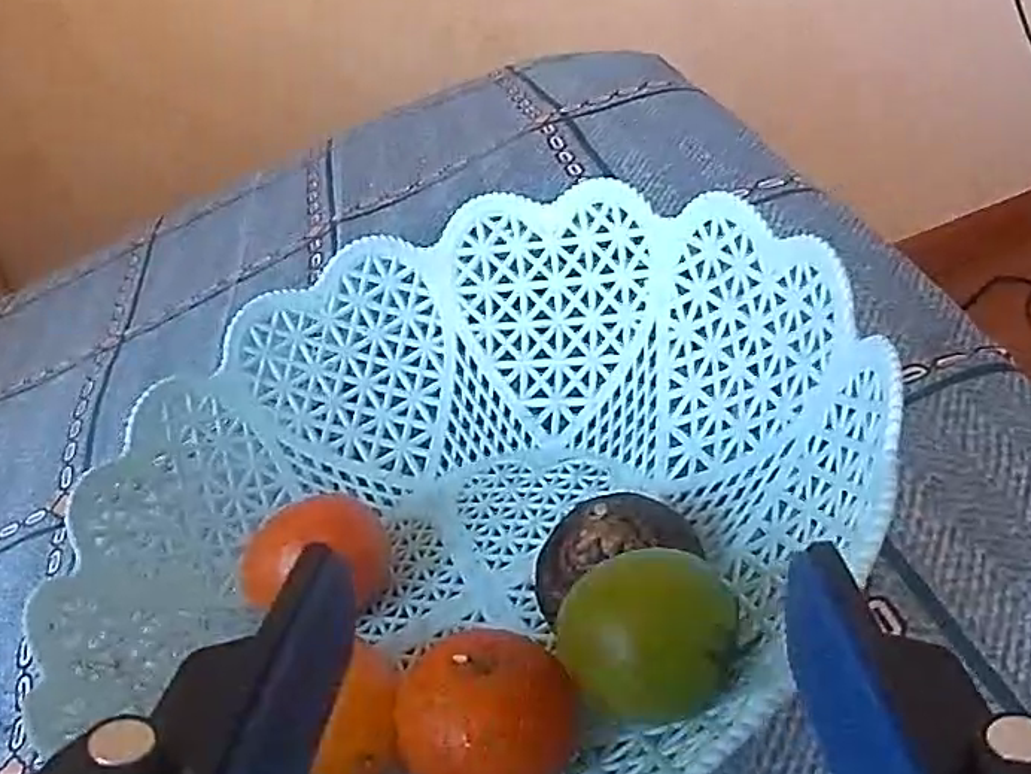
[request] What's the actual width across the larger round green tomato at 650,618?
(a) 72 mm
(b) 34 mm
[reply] (b)
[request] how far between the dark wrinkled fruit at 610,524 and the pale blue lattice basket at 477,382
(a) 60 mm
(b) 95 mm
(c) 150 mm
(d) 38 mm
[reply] (b)
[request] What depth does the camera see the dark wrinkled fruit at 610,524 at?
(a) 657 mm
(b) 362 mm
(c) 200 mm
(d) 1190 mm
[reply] (c)
